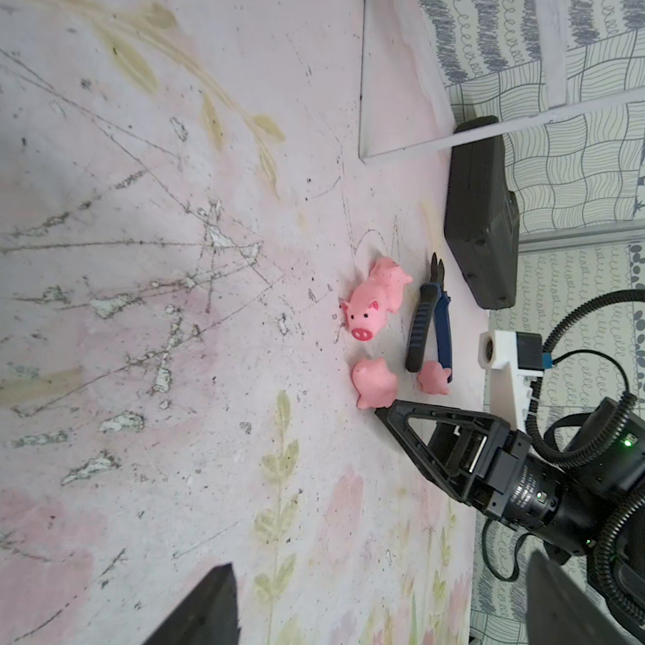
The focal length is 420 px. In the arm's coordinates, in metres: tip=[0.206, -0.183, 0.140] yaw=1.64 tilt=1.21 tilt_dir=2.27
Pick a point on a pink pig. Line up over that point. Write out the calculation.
Pink pig: at (374, 302)
Spot straight below the gripper: (57, 520)
Offset right in the image ≈ 0.186 m
Offset up in the image ≈ 0.111 m
Image right, in the arm's axes = (cos(yaw), sin(yaw)) = (cos(1.64), sin(1.64)) = (-0.069, 0.998)
Image up, in the arm's axes = (-sin(yaw), cos(yaw)) = (-0.998, -0.069)
Move = offset right × image right + offset up × image up = 0.186 × (-0.069, 0.998) + 0.111 × (-0.998, -0.069) = (-0.124, 0.178) m
Goal = tip + move = (0.206, -0.183) + (-0.124, 0.178) = (0.082, -0.005) m
Length of the move = √((-0.124)² + 0.178²) = 0.217 m
Already lined up (within 0.02 m)? 0.217 ≥ 0.02, so no
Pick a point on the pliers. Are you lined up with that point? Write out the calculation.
Pliers: at (435, 302)
Spot straight below the gripper: (57, 520)
Offset right in the image ≈ 0.356 m
Offset up in the image ≈ 0.147 m
Image right, in the arm's axes = (cos(yaw), sin(yaw)) = (cos(1.64), sin(1.64)) = (-0.069, 0.998)
Image up, in the arm's axes = (-sin(yaw), cos(yaw)) = (-0.998, -0.069)
Move = offset right × image right + offset up × image up = 0.356 × (-0.069, 0.998) + 0.147 × (-0.998, -0.069) = (-0.171, 0.345) m
Goal = tip + move = (0.206, -0.183) + (-0.171, 0.345) = (0.035, 0.162) m
Length of the move = √((-0.171)² + 0.345²) = 0.385 m
Lined up (within 0.02 m)? 0.385 ≥ 0.02, so no
